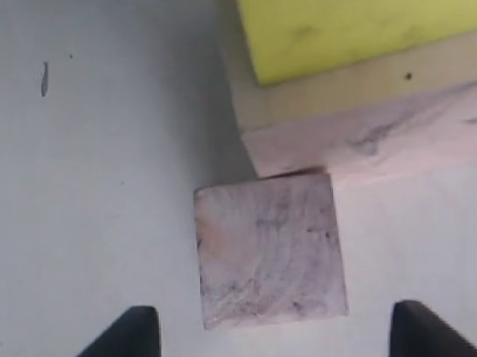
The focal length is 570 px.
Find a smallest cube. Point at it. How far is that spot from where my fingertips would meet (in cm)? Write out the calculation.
Where the fingertips would meet: pixel (275, 347), depth ≈ 12.0 cm
Smallest cube: pixel (268, 240), depth ≈ 15.5 cm
Forward = object depth - fingertip depth = 15.5 - 12.0 = 3.5 cm
Right of the fingertips ≈ -0.1 cm
Down from the fingertips ≈ -1.9 cm
Total distance = √(forward² + right² + down²) = √(3.5² + (-0.1)² + (-1.9)²) = 4.0 cm
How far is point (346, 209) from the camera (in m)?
0.196
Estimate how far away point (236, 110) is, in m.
0.124
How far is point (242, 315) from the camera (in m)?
0.151
